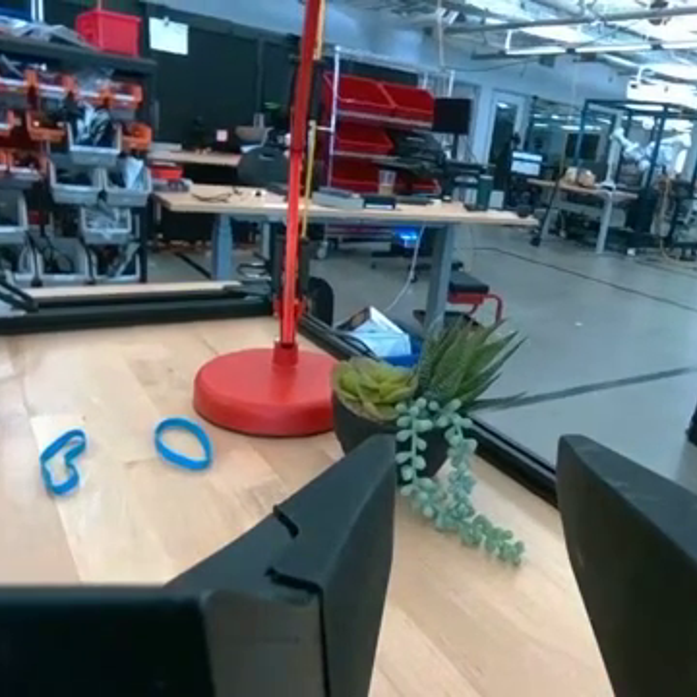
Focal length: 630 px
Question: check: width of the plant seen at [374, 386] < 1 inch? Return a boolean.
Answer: False

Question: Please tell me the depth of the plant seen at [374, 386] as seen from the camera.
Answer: 44.2 centimeters.

